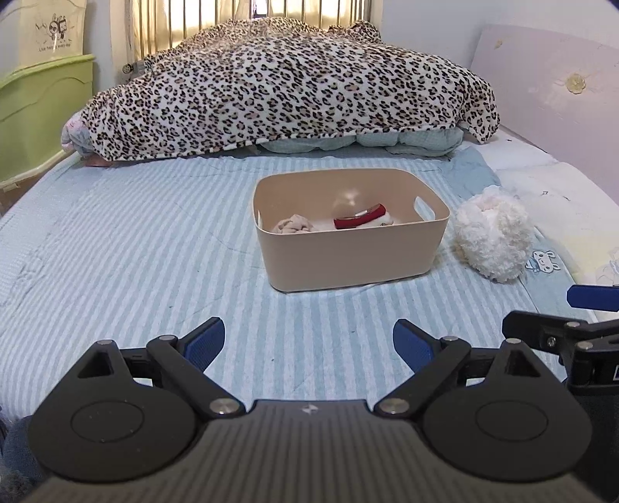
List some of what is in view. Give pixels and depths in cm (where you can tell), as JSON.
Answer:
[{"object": "crumpled beige cloth", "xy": [292, 225]}, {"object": "leopard-print blanket", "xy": [290, 89], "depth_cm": 72.2}, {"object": "pale headboard panel", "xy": [549, 89]}, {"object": "fluffy white plush toy", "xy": [491, 236], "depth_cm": 42.6}, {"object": "beige plastic bin", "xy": [348, 263], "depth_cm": 40.2}]

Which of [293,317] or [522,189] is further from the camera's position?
[522,189]

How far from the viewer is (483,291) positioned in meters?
0.429

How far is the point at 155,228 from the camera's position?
21.32 inches

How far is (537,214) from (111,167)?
1320 mm

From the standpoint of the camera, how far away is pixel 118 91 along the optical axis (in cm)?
73.5

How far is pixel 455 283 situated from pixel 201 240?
1.517ft

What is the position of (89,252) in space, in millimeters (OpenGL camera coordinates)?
(-456, 0, -468)

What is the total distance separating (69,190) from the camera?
0.680 metres

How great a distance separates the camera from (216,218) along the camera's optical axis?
22.78 inches

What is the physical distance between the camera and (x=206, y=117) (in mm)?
749

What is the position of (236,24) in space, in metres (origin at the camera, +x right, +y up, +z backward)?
(-0.434, 1.327, -1.252)

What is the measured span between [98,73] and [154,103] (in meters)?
0.902

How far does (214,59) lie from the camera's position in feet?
2.454

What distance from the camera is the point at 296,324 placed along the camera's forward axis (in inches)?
15.20

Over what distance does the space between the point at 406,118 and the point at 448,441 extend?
896 millimetres

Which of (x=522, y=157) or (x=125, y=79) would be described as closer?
(x=522, y=157)

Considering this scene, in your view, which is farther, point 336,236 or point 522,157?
point 522,157
